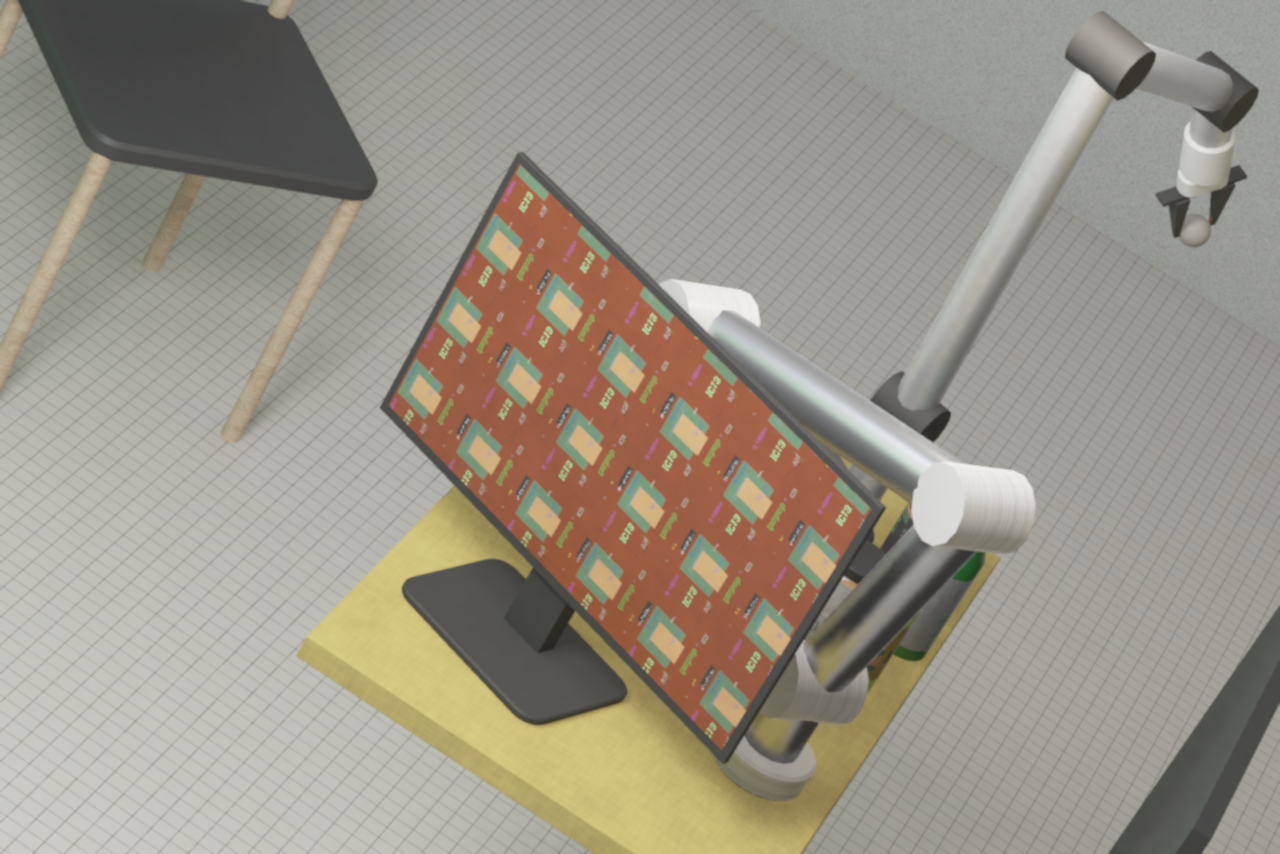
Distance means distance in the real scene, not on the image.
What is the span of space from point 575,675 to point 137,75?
1.654 m

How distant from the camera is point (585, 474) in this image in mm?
4519

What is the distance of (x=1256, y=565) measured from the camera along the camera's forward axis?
7334 millimetres

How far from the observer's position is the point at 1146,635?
698.8cm

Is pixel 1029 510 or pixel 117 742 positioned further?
pixel 117 742

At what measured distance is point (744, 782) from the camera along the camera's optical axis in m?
4.592

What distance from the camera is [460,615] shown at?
4.596 meters

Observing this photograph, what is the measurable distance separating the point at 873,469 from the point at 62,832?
141.5 cm

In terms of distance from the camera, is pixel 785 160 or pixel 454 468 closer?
pixel 454 468

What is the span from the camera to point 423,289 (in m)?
6.811

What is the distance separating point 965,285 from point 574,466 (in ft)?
1.838

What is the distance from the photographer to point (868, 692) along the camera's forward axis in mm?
4819

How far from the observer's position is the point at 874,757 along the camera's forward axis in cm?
636.1

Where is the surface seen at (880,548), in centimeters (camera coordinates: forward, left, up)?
(503.3, -26.9, -13.6)

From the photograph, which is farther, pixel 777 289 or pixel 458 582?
pixel 777 289

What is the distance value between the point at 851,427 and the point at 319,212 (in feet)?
8.261

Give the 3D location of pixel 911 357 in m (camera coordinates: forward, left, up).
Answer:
(7.355, -0.444, 0.114)
